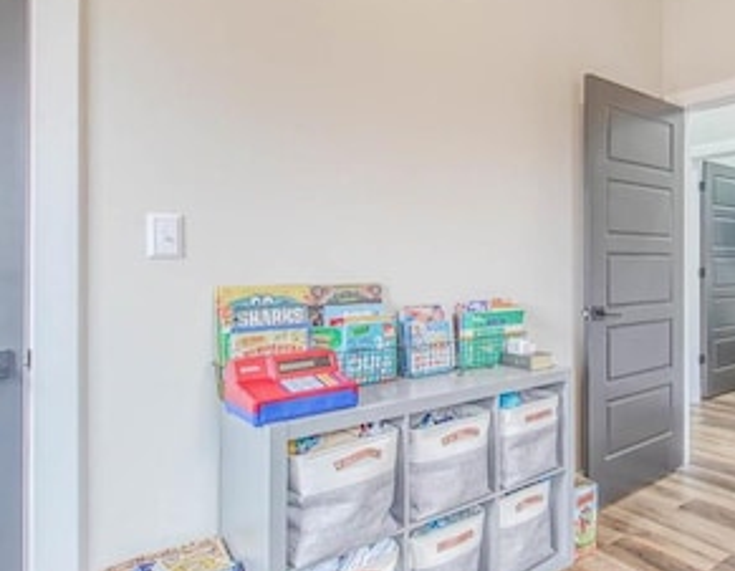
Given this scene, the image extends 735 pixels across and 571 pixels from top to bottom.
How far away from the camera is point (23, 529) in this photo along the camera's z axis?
1.56 meters

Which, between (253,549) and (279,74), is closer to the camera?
(253,549)

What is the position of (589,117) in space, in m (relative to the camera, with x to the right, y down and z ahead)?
(1.02, -0.76, 2.39)

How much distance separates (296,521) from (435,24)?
178 centimetres

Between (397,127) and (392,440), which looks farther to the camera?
(397,127)

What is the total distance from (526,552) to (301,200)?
56.1 inches

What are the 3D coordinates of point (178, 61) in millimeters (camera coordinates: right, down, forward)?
(-499, -632, 1688)

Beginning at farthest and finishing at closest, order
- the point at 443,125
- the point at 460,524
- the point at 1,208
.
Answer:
the point at 443,125, the point at 460,524, the point at 1,208

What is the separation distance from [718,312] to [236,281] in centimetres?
428

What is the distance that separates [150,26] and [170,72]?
0.12 m

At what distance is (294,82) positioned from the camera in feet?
6.08

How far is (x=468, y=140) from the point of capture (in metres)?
2.24

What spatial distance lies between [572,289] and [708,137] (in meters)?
2.81

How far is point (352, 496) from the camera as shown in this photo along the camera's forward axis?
5.07 feet

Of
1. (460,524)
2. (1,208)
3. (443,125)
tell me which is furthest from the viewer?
(443,125)

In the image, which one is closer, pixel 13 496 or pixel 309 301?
pixel 13 496

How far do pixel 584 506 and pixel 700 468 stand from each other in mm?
1274

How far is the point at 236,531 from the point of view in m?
1.66

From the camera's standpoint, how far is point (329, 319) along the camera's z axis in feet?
6.09

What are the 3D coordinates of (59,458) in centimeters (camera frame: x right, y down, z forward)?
(-72, 42, 157)

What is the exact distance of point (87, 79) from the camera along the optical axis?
1588mm

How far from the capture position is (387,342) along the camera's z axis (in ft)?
6.27

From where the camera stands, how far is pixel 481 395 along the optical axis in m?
1.81
